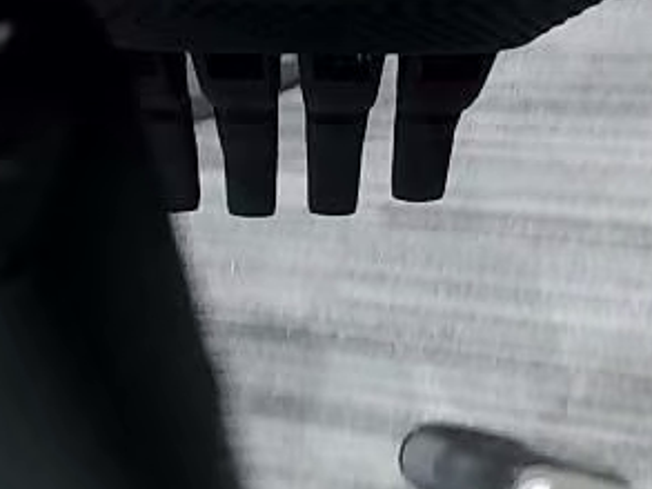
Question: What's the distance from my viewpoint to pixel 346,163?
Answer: It's about 7.0 inches away.

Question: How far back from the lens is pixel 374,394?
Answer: 23.7 inches or so.

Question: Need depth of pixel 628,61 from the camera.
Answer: Estimated at 25.0 inches.

